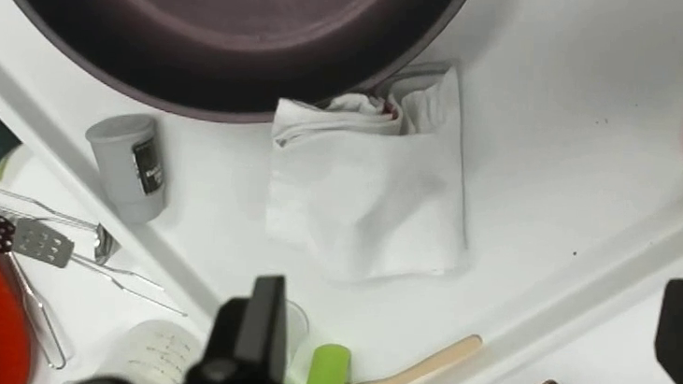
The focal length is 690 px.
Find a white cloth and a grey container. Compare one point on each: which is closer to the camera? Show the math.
White cloth: pixel (376, 203), depth: about 41.9 cm
Grey container: pixel (129, 167), depth: about 46.8 cm
Compare the depths: 41.9 < 46.8
Answer: white cloth
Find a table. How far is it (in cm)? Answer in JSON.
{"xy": [620, 358], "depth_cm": 51.9}
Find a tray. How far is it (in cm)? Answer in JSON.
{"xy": [555, 120], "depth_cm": 45.8}
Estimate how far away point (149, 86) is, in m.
0.434
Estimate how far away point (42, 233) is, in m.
0.533
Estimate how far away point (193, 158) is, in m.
0.500
